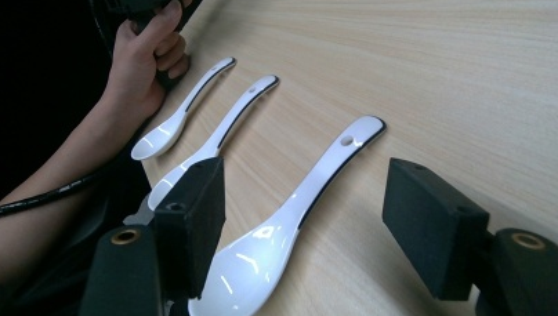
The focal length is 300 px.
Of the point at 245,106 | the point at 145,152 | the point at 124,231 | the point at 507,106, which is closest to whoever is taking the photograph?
the point at 124,231

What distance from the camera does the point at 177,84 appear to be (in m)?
0.354

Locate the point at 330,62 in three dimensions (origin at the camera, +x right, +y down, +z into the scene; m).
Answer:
(0.034, -0.063, 0.199)

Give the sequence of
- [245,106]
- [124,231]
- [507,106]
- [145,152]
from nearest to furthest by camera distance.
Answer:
[124,231], [507,106], [245,106], [145,152]

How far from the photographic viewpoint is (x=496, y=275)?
0.061 meters

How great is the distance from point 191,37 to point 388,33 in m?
0.298

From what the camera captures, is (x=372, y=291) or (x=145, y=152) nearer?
(x=372, y=291)

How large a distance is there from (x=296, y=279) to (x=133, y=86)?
0.873 ft

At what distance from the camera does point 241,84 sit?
261mm

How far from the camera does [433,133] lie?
5.33 inches

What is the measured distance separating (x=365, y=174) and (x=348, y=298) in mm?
57

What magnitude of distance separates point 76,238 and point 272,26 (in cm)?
30.1

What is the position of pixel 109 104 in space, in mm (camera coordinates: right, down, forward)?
(-179, -57, 314)

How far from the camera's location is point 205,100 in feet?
0.954

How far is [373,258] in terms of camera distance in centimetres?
12.8

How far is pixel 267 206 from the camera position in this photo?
180 millimetres

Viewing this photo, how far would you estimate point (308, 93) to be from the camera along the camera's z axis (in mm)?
200

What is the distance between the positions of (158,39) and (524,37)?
0.942 ft

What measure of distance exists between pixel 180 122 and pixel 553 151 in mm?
259

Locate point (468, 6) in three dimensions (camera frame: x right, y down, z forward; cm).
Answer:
(9.6, -7.7, 15.1)

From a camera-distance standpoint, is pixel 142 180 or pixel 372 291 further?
pixel 142 180

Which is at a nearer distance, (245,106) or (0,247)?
(245,106)

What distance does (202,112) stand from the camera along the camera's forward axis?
28.2 centimetres
